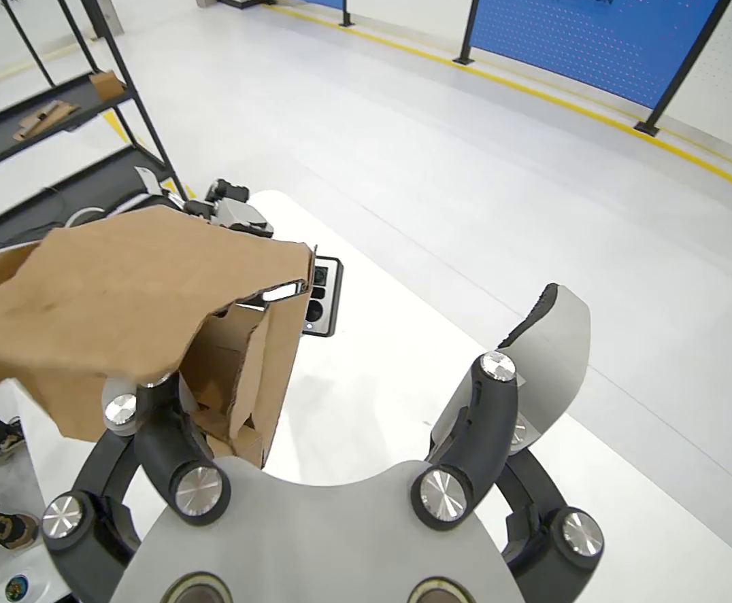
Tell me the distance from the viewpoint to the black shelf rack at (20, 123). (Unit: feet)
roughly 2.8 ft

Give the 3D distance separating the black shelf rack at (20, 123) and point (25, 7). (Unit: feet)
roughly 9.4 ft

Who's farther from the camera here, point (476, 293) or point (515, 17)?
point (515, 17)

